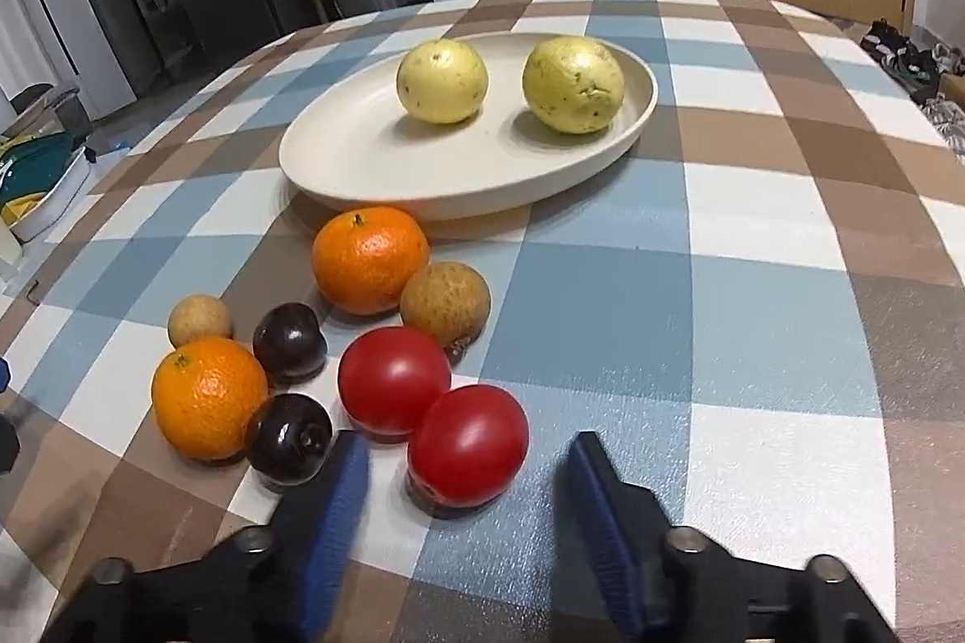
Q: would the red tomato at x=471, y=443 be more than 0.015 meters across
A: Yep.
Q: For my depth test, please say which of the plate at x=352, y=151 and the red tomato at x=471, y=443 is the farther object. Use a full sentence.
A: In this photo, of the plate at x=352, y=151 and the red tomato at x=471, y=443, the more distant one is the plate.
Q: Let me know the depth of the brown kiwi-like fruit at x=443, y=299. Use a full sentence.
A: The brown kiwi-like fruit at x=443, y=299 lies at roughly 0.147 meters from the camera.
